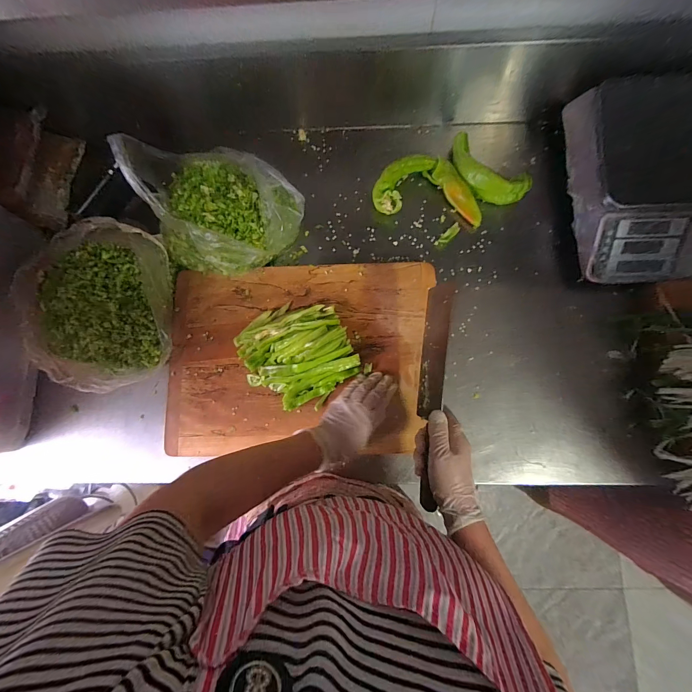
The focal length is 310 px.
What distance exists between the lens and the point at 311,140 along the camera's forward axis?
664 mm

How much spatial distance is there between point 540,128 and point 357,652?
0.864m

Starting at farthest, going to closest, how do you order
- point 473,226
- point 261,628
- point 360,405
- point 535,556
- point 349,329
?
point 535,556, point 473,226, point 349,329, point 360,405, point 261,628

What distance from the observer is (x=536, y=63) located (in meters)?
0.599

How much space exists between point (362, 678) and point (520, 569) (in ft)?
4.588

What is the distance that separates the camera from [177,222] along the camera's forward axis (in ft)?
1.720

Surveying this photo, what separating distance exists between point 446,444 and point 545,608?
1315mm

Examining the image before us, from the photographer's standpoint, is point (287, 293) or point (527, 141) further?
point (527, 141)

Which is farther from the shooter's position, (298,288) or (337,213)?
(337,213)

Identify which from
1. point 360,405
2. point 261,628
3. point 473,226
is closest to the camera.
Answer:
point 261,628

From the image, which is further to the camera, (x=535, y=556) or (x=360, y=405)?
(x=535, y=556)

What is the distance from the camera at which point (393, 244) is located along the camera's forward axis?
626mm

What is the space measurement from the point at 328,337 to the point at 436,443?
0.234 metres

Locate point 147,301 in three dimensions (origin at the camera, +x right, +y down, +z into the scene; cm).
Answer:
(-35.7, -7.9, 55.6)

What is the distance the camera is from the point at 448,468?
38.5 centimetres

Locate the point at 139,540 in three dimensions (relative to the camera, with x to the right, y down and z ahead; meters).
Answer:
(-0.151, 0.142, 0.226)

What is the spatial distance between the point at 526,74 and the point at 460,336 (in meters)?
0.541

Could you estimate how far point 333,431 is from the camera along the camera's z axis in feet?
1.559

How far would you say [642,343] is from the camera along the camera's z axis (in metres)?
0.548

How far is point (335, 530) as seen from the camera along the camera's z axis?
1.323ft

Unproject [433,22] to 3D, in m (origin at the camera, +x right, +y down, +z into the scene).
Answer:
(0.153, -0.567, 0.543)

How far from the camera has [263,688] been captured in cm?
14.8

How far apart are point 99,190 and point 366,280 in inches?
22.44
